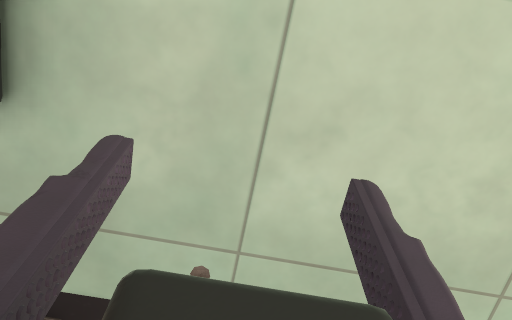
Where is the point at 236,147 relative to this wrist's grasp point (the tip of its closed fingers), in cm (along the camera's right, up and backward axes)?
(-1.3, 1.9, -26.5)

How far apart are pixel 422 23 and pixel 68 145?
346mm

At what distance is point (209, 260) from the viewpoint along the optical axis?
1.595 ft

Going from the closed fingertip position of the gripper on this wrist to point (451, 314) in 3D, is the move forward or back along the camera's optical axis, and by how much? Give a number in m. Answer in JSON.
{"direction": "back", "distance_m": 0.065}

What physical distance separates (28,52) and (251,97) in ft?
0.667

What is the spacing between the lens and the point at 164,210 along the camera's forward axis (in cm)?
46.2

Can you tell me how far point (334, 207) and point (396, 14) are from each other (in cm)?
19.3

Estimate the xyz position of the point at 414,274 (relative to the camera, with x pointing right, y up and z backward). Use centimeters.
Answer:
(4.1, -2.9, -11.4)

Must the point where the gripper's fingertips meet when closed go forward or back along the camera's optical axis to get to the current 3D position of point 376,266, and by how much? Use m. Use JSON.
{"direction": "back", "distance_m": 0.043}

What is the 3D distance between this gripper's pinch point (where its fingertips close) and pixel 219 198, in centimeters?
29.1

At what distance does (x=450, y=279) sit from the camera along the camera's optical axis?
1.618 feet

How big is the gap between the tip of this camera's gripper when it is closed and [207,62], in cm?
25.4

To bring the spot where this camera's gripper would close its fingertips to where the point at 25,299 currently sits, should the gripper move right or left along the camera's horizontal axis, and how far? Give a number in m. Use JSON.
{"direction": "left", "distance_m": 0.040}

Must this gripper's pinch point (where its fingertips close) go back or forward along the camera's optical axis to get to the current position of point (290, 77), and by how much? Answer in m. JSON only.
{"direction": "forward", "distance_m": 0.237}

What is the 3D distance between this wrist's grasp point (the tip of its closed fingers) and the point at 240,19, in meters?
0.253

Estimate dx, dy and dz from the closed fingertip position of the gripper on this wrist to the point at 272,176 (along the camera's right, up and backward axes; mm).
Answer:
(22, -10, -277)

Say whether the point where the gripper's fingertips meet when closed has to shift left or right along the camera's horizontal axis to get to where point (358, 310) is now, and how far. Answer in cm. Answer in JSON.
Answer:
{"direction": "right", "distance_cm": 1.7}

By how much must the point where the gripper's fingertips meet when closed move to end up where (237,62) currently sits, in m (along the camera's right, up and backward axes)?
(-0.011, 0.094, -0.232)

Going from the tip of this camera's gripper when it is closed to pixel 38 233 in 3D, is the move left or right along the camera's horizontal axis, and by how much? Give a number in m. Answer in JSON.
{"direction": "left", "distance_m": 0.043}

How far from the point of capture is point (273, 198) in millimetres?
455
